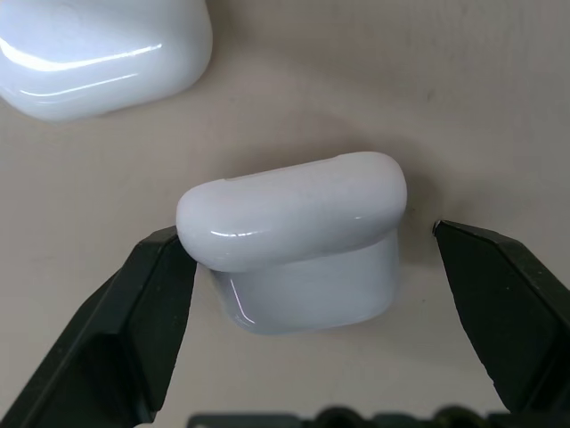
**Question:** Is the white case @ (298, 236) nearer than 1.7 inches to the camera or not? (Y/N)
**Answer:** N

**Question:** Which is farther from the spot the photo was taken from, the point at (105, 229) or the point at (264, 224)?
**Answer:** The point at (105, 229)

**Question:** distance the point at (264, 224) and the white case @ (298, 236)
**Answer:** 0.3 inches

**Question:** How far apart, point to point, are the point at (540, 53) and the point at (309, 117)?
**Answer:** 2.3 inches

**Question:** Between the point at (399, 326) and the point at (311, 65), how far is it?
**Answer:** 3.0 inches

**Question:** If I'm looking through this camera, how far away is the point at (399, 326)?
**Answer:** 4.0 inches

